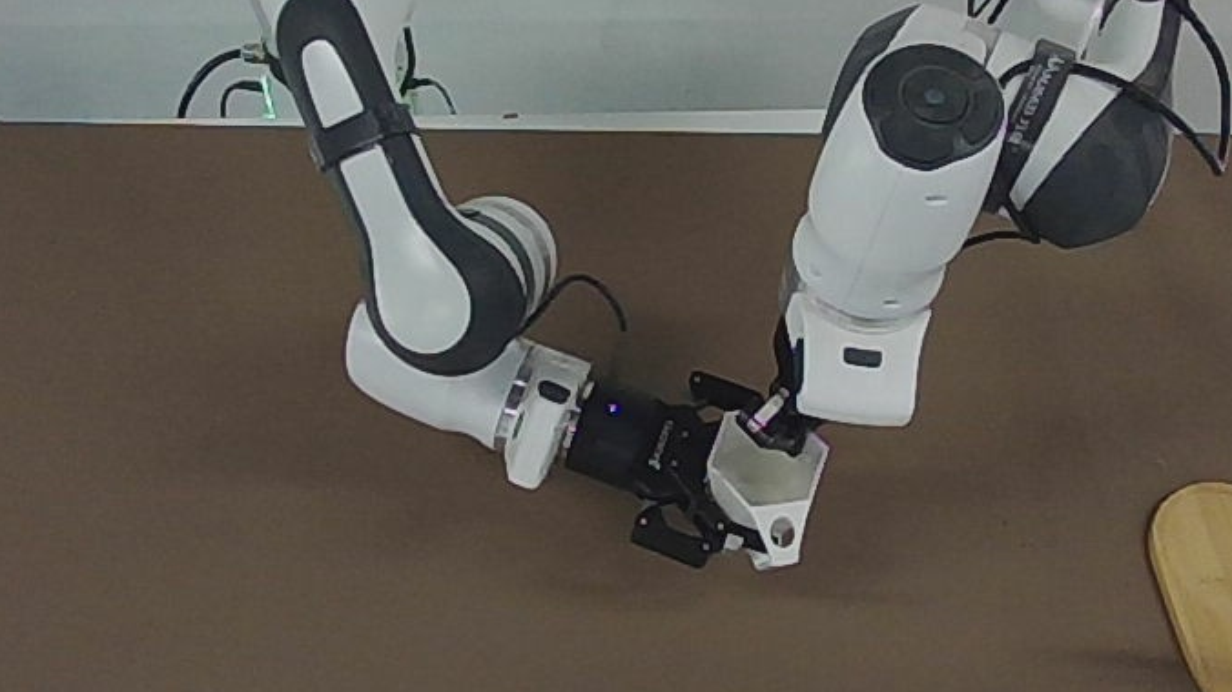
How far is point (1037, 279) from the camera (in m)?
1.129
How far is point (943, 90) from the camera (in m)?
0.538
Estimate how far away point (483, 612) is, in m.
0.917
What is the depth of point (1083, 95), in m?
0.590
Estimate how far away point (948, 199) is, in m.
0.539
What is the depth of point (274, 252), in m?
1.134
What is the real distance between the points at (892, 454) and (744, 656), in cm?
23.7
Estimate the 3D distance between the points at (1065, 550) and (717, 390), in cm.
34.6
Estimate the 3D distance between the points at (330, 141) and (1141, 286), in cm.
80.8
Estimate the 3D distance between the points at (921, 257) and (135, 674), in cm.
69.5
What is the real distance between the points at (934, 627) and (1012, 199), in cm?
43.4
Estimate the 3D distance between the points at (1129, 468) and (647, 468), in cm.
46.5
